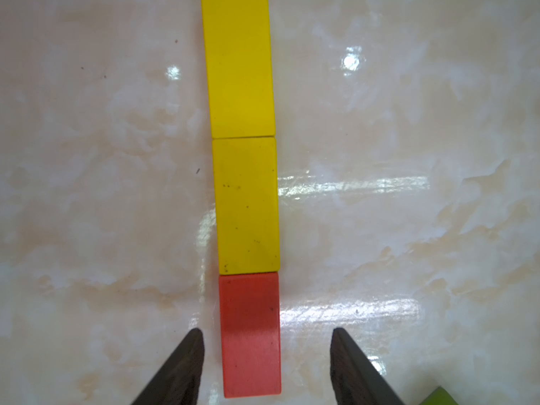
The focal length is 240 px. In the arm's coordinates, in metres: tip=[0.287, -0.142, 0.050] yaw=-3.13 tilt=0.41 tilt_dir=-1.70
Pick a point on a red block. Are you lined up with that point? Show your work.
Red block: at (248, 293)
Spot straight below the gripper: (266, 310)
Error right in the picture ≈ -0.009 m
Error up in the picture ≈ 0.008 m
Picture right, in the arm's axes = (cos(yaw), sin(yaw)) = (cos(-3.13), sin(-3.13)) = (-1.000, -0.012)
Picture up, in the arm's axes = (-sin(yaw), cos(yaw)) = (0.012, -1.000)
Move = error right × picture right + error up × picture up = -0.009 × (-1.000, -0.012) + 0.008 × (0.012, -1.000) = (0.009, -0.008) m
Target = tip + move = (0.287, -0.142) + (0.009, -0.008) = (0.296, -0.150) m
Distance to move = √(0.009² + (-0.008)²) = 0.012 m
Lined up (within 0.02 m)? 0.012 < 0.02, so yes
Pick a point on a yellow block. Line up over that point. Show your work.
Yellow block: at (246, 184)
Spot straight below the gripper: (266, 310)
Error right in the picture ≈ -0.009 m
Error up in the picture ≈ 0.057 m
Picture right, in the arm's axes = (cos(yaw), sin(yaw)) = (cos(-3.13), sin(-3.13)) = (-1.000, -0.012)
Picture up, in the arm's axes = (-sin(yaw), cos(yaw)) = (0.012, -1.000)
Move = error right × picture right + error up × picture up = -0.009 × (-1.000, -0.012) + 0.057 × (0.012, -1.000) = (0.010, -0.057) m
Target = tip + move = (0.287, -0.142) + (0.010, -0.057) = (0.297, -0.199) m
Distance to move = √(0.010² + (-0.057)²) = 0.058 m
Lined up already (within 0.02 m)? 0.058 ≥ 0.02, so no
